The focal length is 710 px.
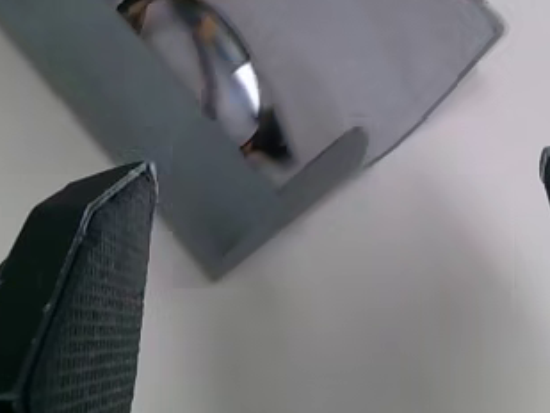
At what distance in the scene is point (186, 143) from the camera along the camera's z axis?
0.170 meters

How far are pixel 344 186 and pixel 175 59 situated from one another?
2.41 inches

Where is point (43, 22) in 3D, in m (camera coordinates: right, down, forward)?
(-0.062, -0.050, 0.184)

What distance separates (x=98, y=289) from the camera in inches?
2.98

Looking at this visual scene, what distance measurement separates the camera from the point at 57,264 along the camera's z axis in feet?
0.226

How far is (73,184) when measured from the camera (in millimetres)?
88

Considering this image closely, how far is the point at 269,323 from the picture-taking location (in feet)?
0.599

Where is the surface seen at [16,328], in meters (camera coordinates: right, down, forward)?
(-0.023, 0.011, 0.063)

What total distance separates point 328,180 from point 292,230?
0.019 meters

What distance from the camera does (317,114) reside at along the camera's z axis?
0.202 metres

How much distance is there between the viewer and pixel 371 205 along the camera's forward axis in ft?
0.671

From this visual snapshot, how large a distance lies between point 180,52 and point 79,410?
145 millimetres

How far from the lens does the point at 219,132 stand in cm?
16.6

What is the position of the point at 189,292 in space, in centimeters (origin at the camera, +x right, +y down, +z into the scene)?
(-2.2, 2.2, 18.2)

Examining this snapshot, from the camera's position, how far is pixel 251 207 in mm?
164

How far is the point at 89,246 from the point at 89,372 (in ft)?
0.042

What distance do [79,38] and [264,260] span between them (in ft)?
0.251
